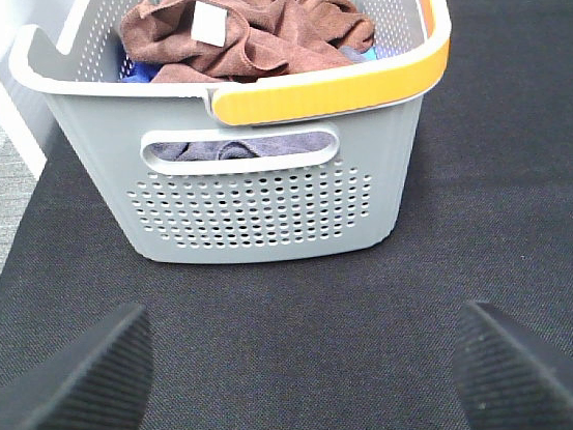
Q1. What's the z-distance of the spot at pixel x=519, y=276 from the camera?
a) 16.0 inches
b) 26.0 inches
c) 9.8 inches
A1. a)

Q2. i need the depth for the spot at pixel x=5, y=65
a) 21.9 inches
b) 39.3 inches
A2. a)

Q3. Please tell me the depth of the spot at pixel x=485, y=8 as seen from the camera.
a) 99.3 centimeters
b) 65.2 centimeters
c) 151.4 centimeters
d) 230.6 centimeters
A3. b)

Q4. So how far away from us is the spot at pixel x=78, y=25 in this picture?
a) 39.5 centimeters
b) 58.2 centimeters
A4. a)

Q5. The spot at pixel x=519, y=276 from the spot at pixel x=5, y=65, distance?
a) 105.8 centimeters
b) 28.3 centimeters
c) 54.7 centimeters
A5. c)

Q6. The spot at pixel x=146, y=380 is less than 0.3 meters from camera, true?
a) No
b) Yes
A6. b)

